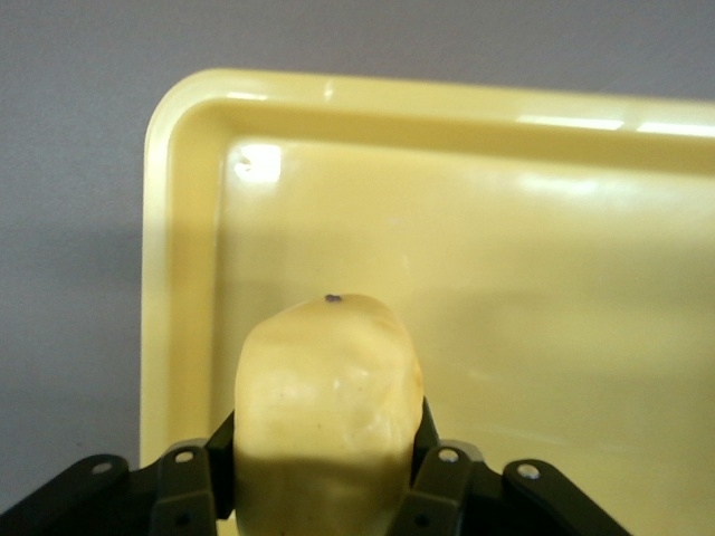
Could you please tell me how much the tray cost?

I'm sorry, but I can't tell the tray's price from a photo.

What's the z-distance of the tray floor at (537, 335) from the camera?

0.228 m

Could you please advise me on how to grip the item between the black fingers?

Hold it gently but firmly by its sides.

Please tell me whether the surface at (694, 474) or the surface at (382, 428) is farther from the camera.

The surface at (694, 474)

Answer this for the image: the surface at (459, 38) closer to the camera than the surface at (76, 412)? (Y/N)

Y

The surface at (111, 396) nearer to the lens than the potato at (327, 419)? (Y/N)

N

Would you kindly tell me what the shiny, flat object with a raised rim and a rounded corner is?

It appears to be a yellow tray.

